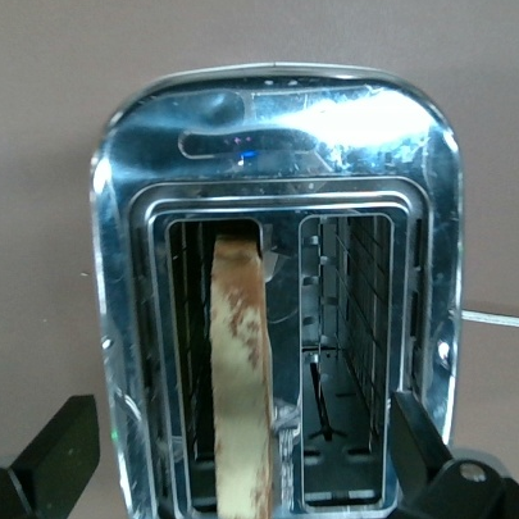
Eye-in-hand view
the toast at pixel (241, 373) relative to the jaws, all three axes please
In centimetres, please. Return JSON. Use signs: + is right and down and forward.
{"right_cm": -0.2, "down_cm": -0.5, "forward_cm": 1.1}

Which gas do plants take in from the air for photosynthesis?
Carbon dioxide

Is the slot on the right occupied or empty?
Empty

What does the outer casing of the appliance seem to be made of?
Shiny metal

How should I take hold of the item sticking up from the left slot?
Grip it gently by its flat sides so it doesn't get crushed, and keep clear of the hot slot walls.

